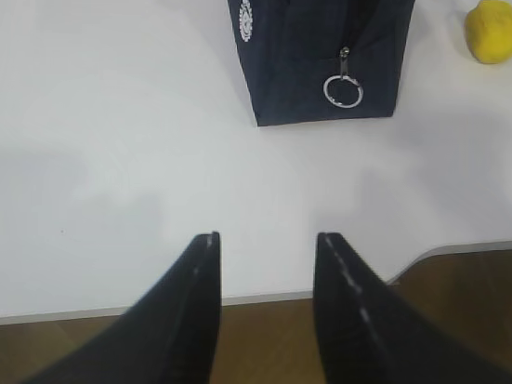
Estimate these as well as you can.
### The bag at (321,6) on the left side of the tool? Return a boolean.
False

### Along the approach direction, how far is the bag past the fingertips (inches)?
~8.8 inches.

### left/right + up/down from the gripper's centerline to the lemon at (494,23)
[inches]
Right 8.4 inches, then up 1.1 inches.

